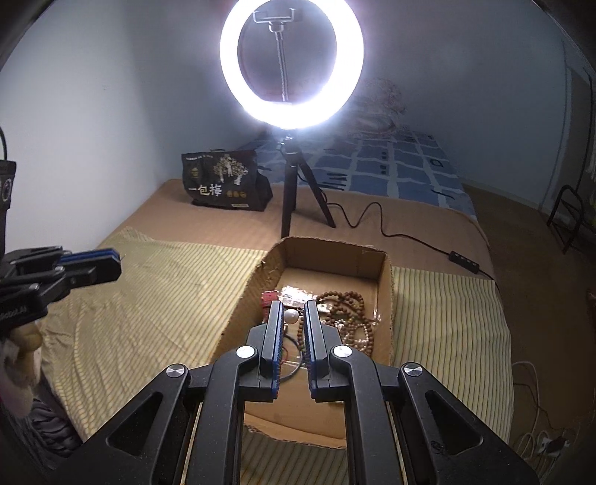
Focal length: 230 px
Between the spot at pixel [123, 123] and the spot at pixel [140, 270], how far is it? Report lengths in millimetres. about 474 mm
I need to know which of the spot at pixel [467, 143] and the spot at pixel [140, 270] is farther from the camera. the spot at pixel [467, 143]
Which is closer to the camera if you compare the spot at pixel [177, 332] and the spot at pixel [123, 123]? the spot at pixel [177, 332]
